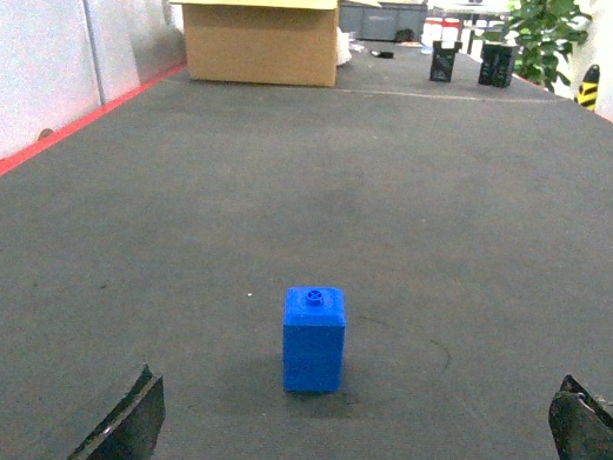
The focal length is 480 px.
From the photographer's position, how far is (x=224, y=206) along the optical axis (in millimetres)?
678

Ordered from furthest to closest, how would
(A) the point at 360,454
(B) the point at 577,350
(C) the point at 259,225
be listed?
(C) the point at 259,225 → (B) the point at 577,350 → (A) the point at 360,454

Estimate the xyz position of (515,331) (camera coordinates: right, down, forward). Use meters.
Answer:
(0.198, 0.096, 0.437)

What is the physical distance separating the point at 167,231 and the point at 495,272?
15.83 inches

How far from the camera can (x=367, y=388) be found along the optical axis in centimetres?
36.9

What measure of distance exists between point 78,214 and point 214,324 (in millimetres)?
322

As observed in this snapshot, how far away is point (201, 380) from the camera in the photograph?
0.376 m

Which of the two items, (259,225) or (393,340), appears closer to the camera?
(393,340)

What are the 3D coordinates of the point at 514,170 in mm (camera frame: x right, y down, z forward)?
(379, -110, 862)

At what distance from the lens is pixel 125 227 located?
613 millimetres

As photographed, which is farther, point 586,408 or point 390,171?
point 390,171

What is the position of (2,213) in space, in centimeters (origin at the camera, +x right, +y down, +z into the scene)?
(-40.5, -2.1, 64.6)

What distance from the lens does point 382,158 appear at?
89.3cm

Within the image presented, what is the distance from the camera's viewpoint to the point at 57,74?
1.018 metres

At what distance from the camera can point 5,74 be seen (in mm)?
861

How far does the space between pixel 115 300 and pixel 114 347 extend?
7.3 centimetres

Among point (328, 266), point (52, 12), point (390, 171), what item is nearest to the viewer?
point (328, 266)

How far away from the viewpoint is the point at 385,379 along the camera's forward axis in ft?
1.237

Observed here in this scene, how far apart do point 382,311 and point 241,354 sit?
0.146 metres

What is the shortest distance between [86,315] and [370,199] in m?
0.426

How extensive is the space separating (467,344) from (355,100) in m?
1.031

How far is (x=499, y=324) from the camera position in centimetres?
44.6

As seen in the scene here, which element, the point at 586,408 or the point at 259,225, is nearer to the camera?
the point at 586,408
